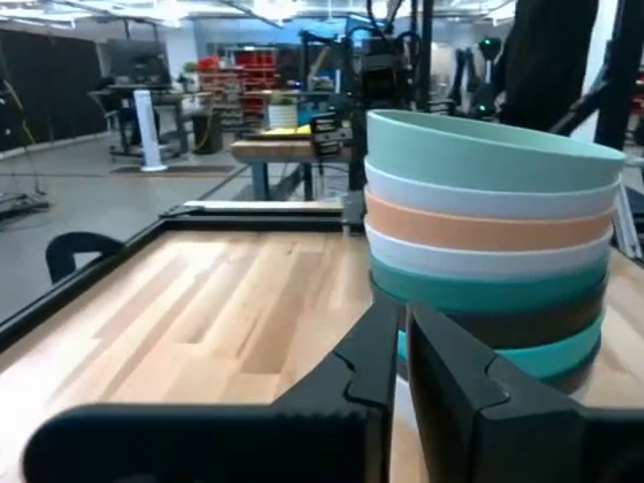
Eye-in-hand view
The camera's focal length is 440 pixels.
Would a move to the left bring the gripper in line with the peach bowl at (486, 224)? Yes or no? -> no
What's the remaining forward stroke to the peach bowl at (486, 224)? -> 105 mm or so.
